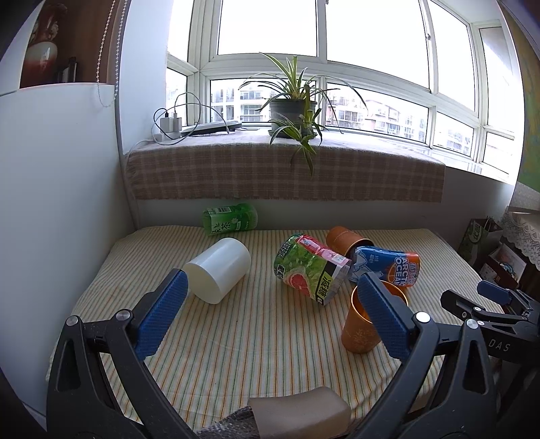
[request] I'd like to know the width of the green tea bottle. (in cm) No need to be exact.
[reply] 6 centimeters
[request] Estimate how far the white cup at (216, 270) lies from the orange cup at (360, 337) in the physical scene. (in cm) No need to be exact.
[reply] 20 centimeters
[request] Figure out the length of the green tea bottle. (in cm) No need to be exact.
[reply] 12 centimeters
